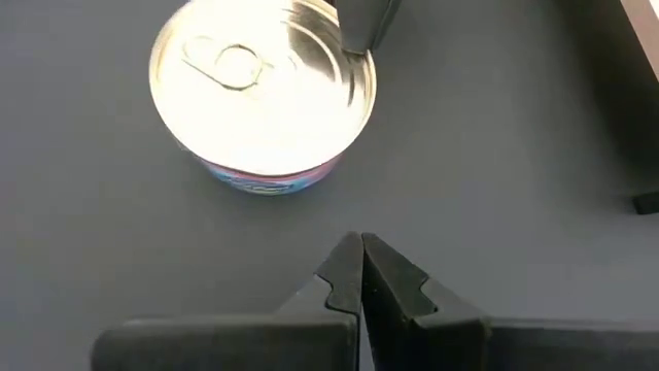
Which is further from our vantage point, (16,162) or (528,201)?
(528,201)

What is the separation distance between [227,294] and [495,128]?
17.3cm

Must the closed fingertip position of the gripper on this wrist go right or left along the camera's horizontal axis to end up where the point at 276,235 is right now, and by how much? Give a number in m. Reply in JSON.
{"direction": "left", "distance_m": 0.038}

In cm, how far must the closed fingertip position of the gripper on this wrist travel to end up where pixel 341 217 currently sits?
6.0

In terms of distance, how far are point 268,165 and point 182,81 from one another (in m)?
0.04

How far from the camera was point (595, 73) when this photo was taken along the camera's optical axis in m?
0.22

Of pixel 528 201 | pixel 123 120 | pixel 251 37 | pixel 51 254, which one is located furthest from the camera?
pixel 528 201

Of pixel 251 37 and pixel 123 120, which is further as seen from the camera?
pixel 123 120

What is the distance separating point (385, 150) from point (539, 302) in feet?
0.37

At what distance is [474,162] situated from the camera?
7.43 inches

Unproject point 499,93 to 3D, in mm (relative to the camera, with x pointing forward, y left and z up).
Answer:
(204, -103, 58)

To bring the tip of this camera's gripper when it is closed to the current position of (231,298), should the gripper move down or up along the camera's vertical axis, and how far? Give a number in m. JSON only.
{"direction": "down", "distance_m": 0.032}

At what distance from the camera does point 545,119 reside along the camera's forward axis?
20.4cm

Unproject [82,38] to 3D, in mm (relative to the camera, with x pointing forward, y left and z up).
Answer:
(173, 131, 78)

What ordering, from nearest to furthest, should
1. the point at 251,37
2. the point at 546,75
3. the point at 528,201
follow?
the point at 251,37 → the point at 528,201 → the point at 546,75

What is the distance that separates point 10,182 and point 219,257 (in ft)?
0.33

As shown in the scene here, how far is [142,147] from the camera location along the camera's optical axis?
16.3 centimetres

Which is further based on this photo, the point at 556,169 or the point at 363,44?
the point at 556,169

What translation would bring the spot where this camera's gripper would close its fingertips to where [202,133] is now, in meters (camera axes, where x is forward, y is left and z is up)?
(0.003, 0.055, 0.037)

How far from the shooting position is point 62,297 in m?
0.14

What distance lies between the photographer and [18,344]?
5.30 inches

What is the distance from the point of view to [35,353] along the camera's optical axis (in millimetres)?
135

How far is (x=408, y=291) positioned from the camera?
0.219ft

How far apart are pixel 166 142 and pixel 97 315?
0.272ft

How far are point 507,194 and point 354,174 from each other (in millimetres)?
87

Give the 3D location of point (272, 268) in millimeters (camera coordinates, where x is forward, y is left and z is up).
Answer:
(157, 28, -38)

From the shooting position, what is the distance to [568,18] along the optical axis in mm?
230
